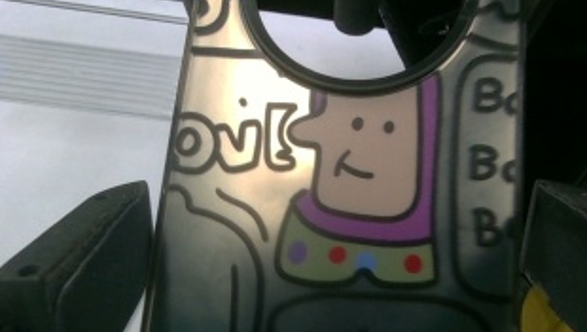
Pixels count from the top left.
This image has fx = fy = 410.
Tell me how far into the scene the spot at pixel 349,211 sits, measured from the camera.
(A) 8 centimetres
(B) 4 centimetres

(A) 8 centimetres

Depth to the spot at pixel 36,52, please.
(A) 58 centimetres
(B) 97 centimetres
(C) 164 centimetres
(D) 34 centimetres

(D) 34 centimetres

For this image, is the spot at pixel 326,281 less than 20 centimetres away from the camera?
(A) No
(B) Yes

(B) Yes

